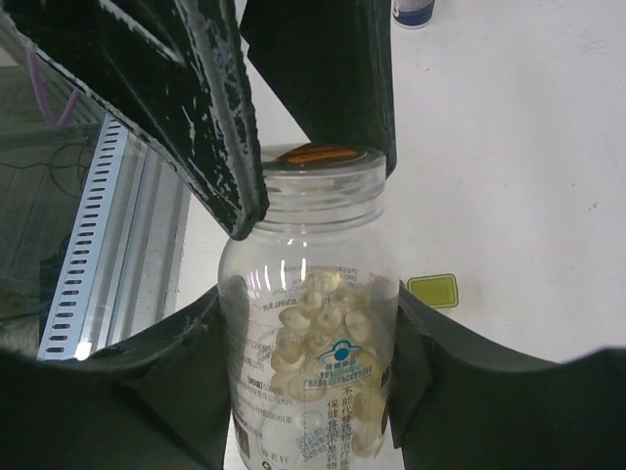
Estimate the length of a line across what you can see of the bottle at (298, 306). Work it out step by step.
Actual span ≈ 4.8 cm
Opposite edges: (221, 306), (396, 306)
Apparent span = 396 − 221 = 175 px
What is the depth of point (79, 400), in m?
0.048
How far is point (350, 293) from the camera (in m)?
0.088
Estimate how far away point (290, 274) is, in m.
0.087
